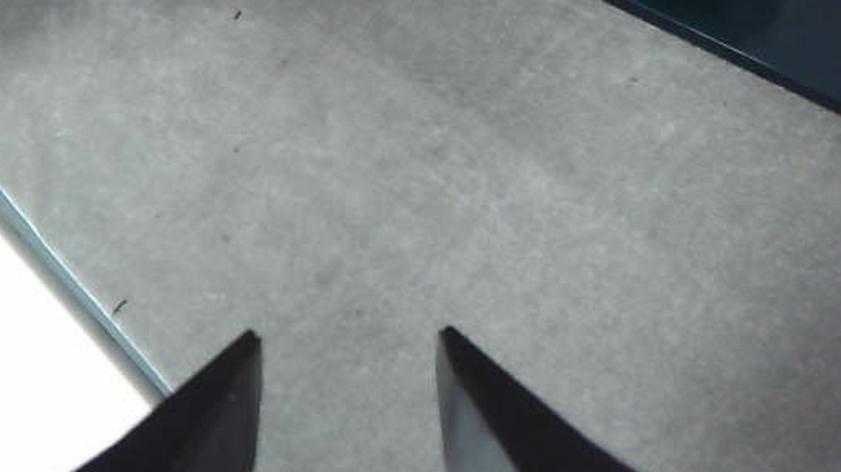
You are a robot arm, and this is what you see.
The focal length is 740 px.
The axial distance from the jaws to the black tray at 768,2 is 8 in.
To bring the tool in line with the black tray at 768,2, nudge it right.
